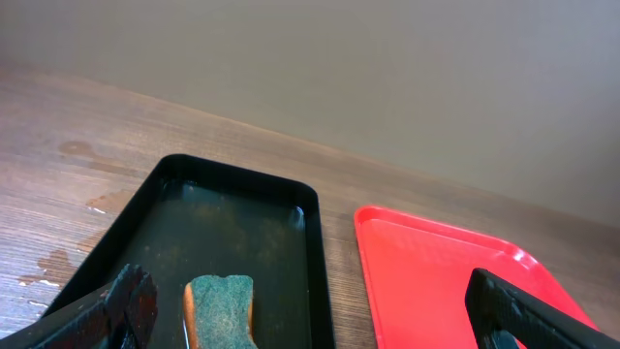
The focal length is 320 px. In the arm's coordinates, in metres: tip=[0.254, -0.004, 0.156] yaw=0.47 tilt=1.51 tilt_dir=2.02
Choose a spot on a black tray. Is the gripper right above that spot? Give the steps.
Black tray: at (292, 198)
Going straight down, the gripper lands: below the picture
Error right in the picture: about 0.021 m
Error up in the picture: about 0.264 m
Picture right, in the arm's axes = (cos(yaw), sin(yaw)) = (cos(0.47), sin(0.47)) = (0.892, 0.453)
Picture up, in the arm's axes = (-sin(yaw), cos(yaw)) = (-0.453, 0.892)
Move = error right * picture right + error up * picture up = 0.021 * (0.892, 0.453) + 0.264 * (-0.453, 0.892) = (-0.101, 0.245) m
Goal = tip + move = (0.254, -0.004) + (-0.101, 0.245) = (0.153, 0.241) m
Length of the move = sqrt((-0.101)^2 + 0.245^2) = 0.265 m
Lined up (within 0.02 m)? 0.265 >= 0.02, so no
